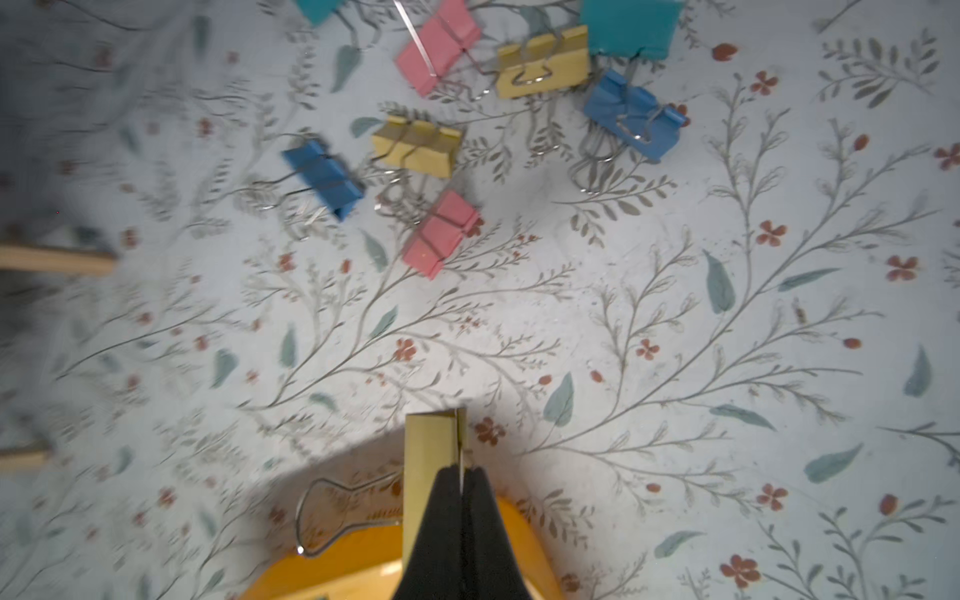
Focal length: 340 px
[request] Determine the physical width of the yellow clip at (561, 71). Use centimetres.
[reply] 3.2 centimetres
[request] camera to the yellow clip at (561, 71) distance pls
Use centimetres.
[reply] 18.5 centimetres
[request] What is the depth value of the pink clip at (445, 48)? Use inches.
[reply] 8.0 inches
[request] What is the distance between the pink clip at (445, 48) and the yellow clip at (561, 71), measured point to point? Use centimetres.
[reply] 7.2 centimetres
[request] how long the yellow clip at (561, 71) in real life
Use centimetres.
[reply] 4.7 centimetres
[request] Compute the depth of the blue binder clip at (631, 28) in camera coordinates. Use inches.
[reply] 7.2 inches
